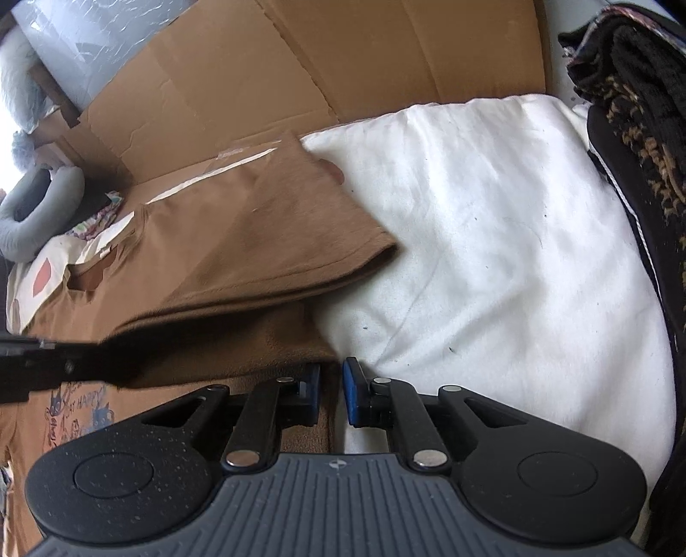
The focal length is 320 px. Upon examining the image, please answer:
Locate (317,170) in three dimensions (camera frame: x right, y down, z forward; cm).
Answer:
(-1.6, -8.7, 21.7)

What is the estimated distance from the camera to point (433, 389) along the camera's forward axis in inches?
5.18

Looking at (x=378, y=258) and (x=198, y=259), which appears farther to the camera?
(x=198, y=259)

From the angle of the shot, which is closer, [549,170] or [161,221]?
[549,170]

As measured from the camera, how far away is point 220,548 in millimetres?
32

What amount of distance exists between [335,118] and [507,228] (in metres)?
0.253

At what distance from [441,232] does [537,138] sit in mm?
109

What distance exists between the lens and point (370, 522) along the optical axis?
0.040m

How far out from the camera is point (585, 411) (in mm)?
95

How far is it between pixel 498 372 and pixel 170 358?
0.155m

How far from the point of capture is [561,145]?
160 millimetres

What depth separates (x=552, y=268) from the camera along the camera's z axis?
0.443ft

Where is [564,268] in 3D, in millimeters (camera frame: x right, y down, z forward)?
(112, -12, 131)

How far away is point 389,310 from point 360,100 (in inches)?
9.81

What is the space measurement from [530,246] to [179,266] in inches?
10.51

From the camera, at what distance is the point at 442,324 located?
148mm

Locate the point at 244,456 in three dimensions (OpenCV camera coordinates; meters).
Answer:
(-0.019, 0.033, 0.056)

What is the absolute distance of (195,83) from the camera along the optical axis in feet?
1.069

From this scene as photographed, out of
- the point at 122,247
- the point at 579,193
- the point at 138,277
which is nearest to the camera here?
the point at 579,193

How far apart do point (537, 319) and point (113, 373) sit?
0.210 m

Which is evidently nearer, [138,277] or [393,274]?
[393,274]

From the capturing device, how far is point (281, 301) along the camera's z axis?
0.154m

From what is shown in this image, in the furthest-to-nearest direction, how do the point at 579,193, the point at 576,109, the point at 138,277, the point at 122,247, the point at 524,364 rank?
1. the point at 122,247
2. the point at 138,277
3. the point at 576,109
4. the point at 579,193
5. the point at 524,364
